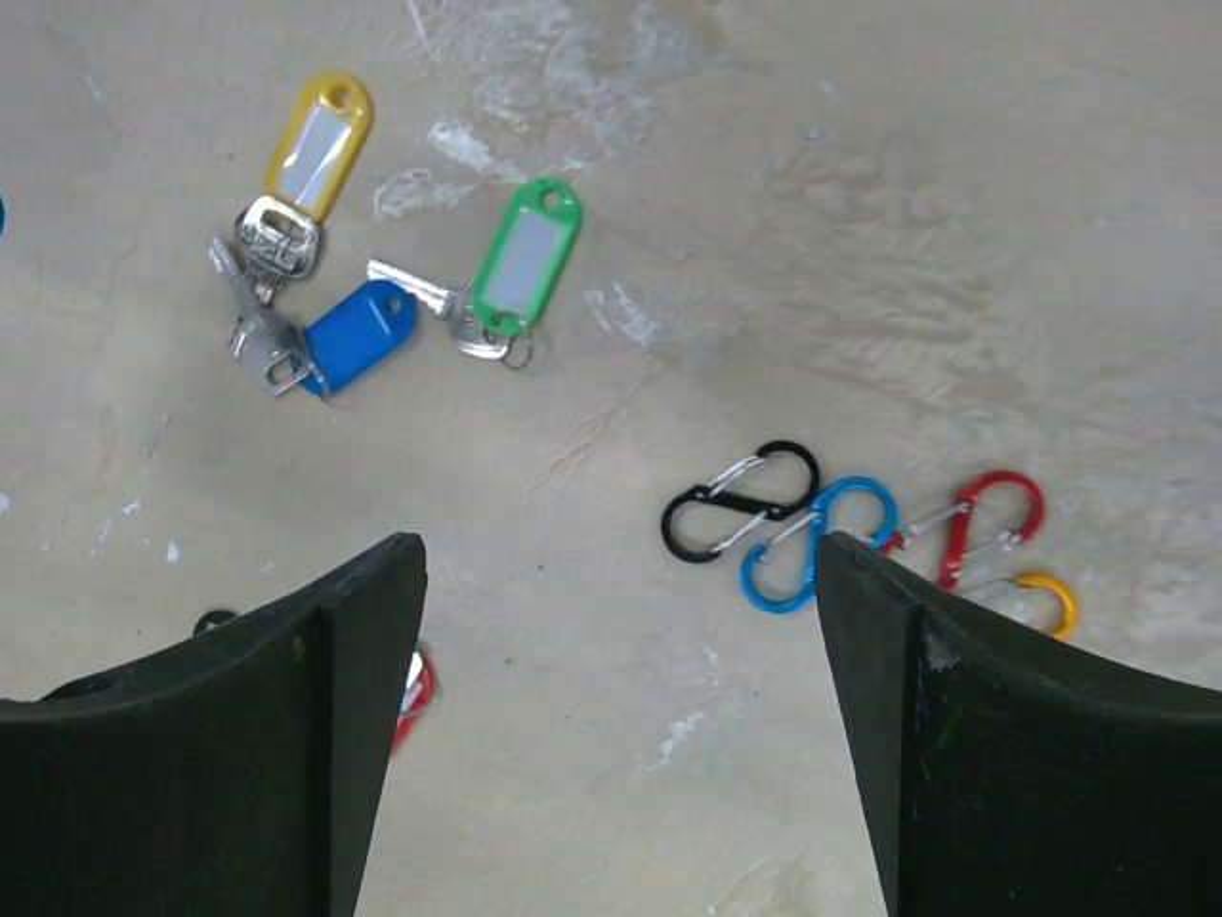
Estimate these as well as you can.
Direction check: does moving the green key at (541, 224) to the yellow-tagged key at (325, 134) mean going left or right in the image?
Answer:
left
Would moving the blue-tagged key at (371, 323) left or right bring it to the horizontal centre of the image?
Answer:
right
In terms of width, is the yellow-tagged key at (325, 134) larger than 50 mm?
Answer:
no
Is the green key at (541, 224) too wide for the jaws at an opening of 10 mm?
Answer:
yes
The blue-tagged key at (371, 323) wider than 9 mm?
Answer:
yes
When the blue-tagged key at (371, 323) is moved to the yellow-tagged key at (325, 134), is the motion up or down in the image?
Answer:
up
